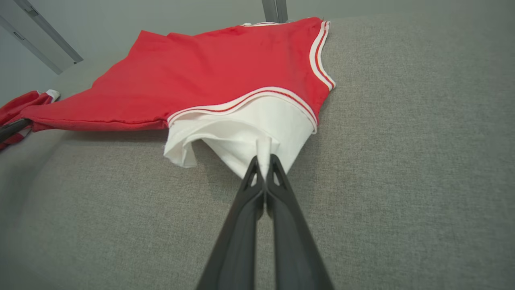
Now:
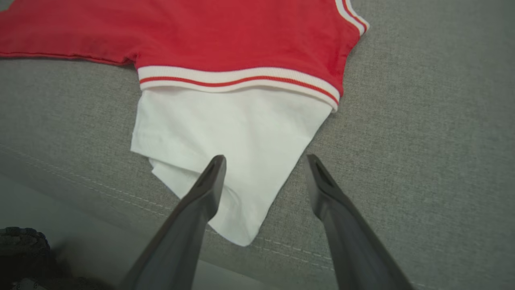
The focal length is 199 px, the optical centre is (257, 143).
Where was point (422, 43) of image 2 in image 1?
[387, 152]
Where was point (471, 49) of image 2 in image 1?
[443, 149]
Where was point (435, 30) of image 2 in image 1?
[401, 131]
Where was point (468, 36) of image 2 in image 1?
[439, 131]
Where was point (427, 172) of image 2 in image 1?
out of view
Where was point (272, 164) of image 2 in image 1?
out of view
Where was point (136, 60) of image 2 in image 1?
moved
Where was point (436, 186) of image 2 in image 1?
out of view
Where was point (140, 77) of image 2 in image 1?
moved
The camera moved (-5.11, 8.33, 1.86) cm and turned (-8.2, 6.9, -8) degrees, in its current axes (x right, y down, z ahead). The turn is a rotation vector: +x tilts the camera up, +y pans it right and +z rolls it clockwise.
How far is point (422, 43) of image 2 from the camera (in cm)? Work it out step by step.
Same point in image 1: (387, 152)
Lens distortion: too large to triangulate
Depth by eye ≈ 16.7 cm
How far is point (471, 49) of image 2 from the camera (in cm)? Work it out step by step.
Same point in image 1: (443, 149)
Lens distortion: too large to triangulate
Depth by eye ≈ 16.4 cm
